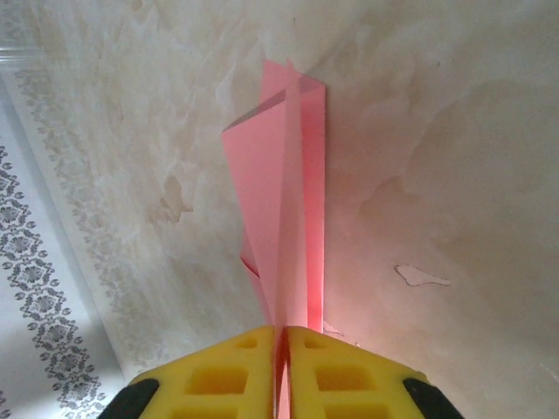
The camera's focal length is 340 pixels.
Give me the side offset to the paper at <274, 144>, measured from the fingertips. Reply in plain English.
From here, 2 millimetres left.
How far forward must the end effector still travel before its fingertips come level with the paper at <274, 144>? Reply in plain English.
Approx. 53 millimetres.
